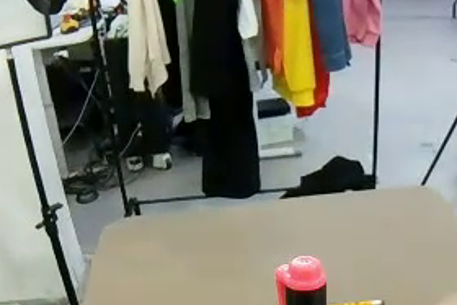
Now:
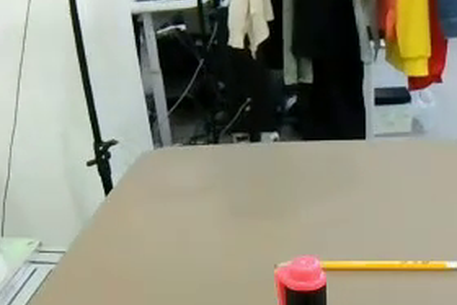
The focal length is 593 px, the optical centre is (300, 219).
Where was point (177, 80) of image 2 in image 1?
[67, 109]
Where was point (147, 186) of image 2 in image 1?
[122, 259]
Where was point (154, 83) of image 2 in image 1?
[49, 117]
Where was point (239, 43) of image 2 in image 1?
[139, 86]
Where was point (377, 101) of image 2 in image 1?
[260, 116]
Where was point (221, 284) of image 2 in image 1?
out of view
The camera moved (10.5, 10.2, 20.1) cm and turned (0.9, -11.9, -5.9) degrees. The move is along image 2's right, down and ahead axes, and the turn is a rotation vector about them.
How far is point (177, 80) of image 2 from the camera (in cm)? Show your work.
In image 1: (67, 109)
Lens distortion: too large to triangulate
Depth by eye ≈ 339.5 cm
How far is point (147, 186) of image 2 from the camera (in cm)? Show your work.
In image 1: (122, 259)
Lens distortion: too large to triangulate
Depth by eye ≈ 75.9 cm
